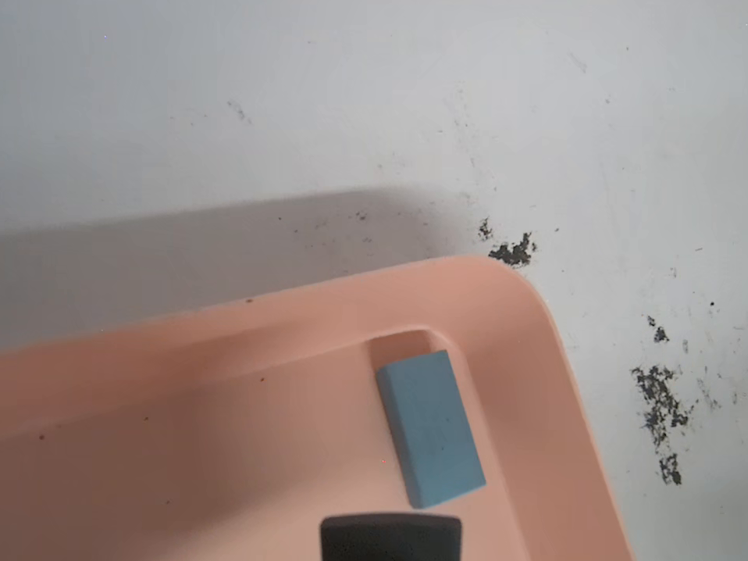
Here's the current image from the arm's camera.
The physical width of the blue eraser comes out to 0.026 m.
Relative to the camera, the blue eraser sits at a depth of 0.167 m.
